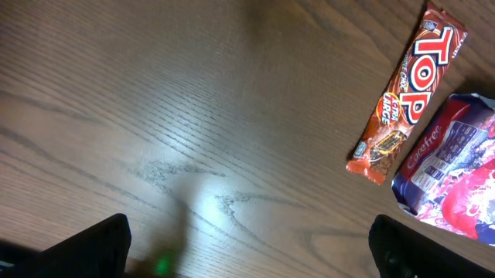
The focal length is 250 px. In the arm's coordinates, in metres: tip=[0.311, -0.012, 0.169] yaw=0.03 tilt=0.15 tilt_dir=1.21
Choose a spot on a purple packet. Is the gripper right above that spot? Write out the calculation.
Purple packet: pixel (456, 170)
Spot straight below the gripper: (238, 118)
Error right in the picture ≈ 0.203 m
Error up in the picture ≈ -0.037 m
Picture right, in the arm's axes = (cos(yaw), sin(yaw)) = (cos(0.03), sin(0.03)) = (1.000, 0.030)
Picture up, in the arm's axes = (-sin(yaw), cos(yaw)) = (-0.030, 1.000)
Move = error right × picture right + error up × picture up = 0.203 × (1.000, 0.030) + (-0.037) × (-0.030, 1.000) = (0.204, -0.031) m
Target = tip + move = (0.311, -0.012) + (0.204, -0.031) = (0.515, -0.043) m
Length of the move = √(0.204² + (-0.031)²) = 0.206 m
Lined up (within 0.02 m)? 0.206 ≥ 0.02, so no
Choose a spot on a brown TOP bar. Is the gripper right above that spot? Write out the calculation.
Brown TOP bar: pixel (407, 95)
Spot straight below the gripper: (238, 118)
Error right in the picture ≈ 0.168 m
Error up in the picture ≈ 0.028 m
Picture right, in the arm's axes = (cos(yaw), sin(yaw)) = (cos(0.03), sin(0.03)) = (1.000, 0.030)
Picture up, in the arm's axes = (-sin(yaw), cos(yaw)) = (-0.030, 1.000)
Move = error right × picture right + error up × picture up = 0.168 × (1.000, 0.030) + 0.028 × (-0.030, 1.000) = (0.167, 0.033) m
Target = tip + move = (0.311, -0.012) + (0.167, 0.033) = (0.478, 0.021) m
Length of the move = √(0.167² + 0.033²) = 0.170 m
Lined up (within 0.02 m)? 0.170 ≥ 0.02, so no
